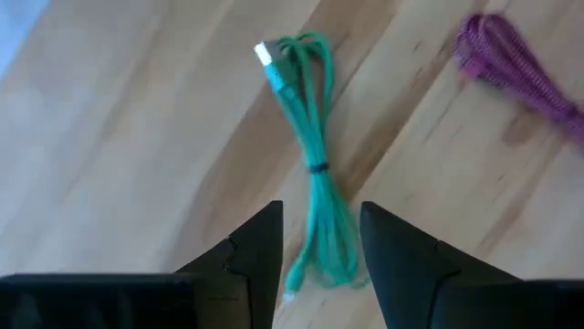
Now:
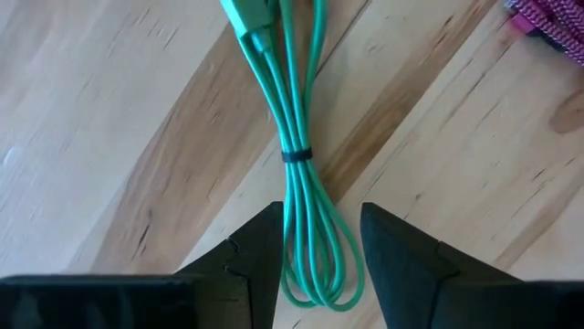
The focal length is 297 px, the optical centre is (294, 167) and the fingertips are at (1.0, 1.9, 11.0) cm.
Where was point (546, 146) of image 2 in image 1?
[503, 156]
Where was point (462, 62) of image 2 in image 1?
[432, 99]
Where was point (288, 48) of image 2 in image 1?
[309, 96]
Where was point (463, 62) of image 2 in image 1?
[432, 99]
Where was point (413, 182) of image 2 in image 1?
[406, 185]
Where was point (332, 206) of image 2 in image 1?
[346, 204]
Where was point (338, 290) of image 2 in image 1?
[354, 271]
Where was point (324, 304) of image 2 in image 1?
[344, 283]
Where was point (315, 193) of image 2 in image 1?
[331, 196]
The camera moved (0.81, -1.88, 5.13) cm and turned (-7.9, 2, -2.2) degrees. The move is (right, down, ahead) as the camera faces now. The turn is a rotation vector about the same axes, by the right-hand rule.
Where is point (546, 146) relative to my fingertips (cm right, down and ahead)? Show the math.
Match in image 1: (503, 156)
Lens distortion: small
With the camera's turn undone = (503, 156) rotated by (7.9, -2, 2.2) degrees = (491, 123)
Disparity in x = 491 - 546 = -55 px
Pixels from centre = 491 - 294 = 197 px
Depth = (focal length * move right - pixels from centre * move ahead) / disparity = (297 * 0.81 - 197 * 5.13) / (-55) = (240.57 - 1010.61) / (-55) = -770.04 / (-55) = 14.0 cm
Right of the camera: about 12.1 cm
Down from the camera: about -1.0 cm
From the fingertips = (right, down, depth) - fingertips = (12.1, -1.0, 14.0) - (1.0, 1.9, 11.0) = (11.1, -2.9, 3.0) cm
Is that point where the fingertips would close? no
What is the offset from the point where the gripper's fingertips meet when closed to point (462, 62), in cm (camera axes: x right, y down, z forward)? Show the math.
Match in image 1: (432, 99)
Lens distortion: small
With the camera's turn undone = (432, 99) rotated by (7.9, -2, 2.2) degrees = (428, 61)
Disparity in x = 428 - 462 = -34 px
Pixels from centre = 428 - 294 = 134 px
Depth = (focal length * move right - pixels from centre * move ahead) / disparity = (297 * 0.81 - 134 * 5.13) / (-34) = (240.57 - 687.42) / (-34) = -446.85 / (-34) = 13.1 cm
Right of the camera = (x - centre x) * depth / focal length = (462 - 294) * 13.1 / 297 = 7.4 cm
Down from the camera = (y - centre y) * depth / focal length = (62 - 167) * 13.1 / 297 = -4.6 cm
From the fingertips = (right, down, depth) - fingertips = (7.4, -4.6, 13.1) - (1.0, 1.9, 11.0) = (6.4, -6.5, 2.1) cm
Is that point where the fingertips would close? no
